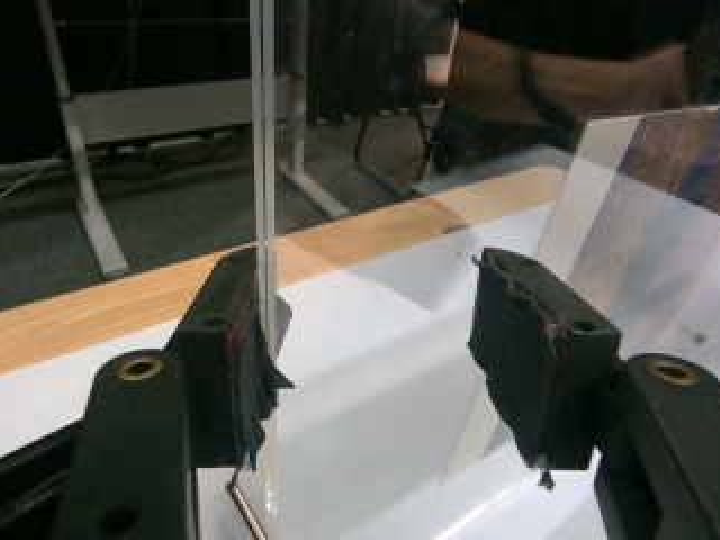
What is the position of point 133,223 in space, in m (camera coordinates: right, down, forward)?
(-0.748, -0.153, 1.571)

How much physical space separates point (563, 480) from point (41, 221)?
1.722m

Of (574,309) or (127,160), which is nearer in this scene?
(574,309)

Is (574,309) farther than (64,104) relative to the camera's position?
No

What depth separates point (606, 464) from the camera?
0.073m

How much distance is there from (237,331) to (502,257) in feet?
0.170

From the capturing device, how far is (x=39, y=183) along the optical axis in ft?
5.642

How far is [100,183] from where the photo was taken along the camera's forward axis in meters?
1.766

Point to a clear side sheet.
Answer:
[264,136]

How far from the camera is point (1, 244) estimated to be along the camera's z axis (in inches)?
55.26

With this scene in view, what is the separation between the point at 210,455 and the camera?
7.5 cm

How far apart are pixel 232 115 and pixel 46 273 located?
2.672 ft

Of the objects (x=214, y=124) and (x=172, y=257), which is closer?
(x=172, y=257)

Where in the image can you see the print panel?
(676, 190)

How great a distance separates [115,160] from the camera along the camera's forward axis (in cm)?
190.5

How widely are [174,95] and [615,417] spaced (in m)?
1.750

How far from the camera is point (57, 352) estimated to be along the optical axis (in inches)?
12.27

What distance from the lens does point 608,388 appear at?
0.074 m

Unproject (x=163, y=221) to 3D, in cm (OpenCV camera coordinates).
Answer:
(-66.2, -16.3, 160.2)
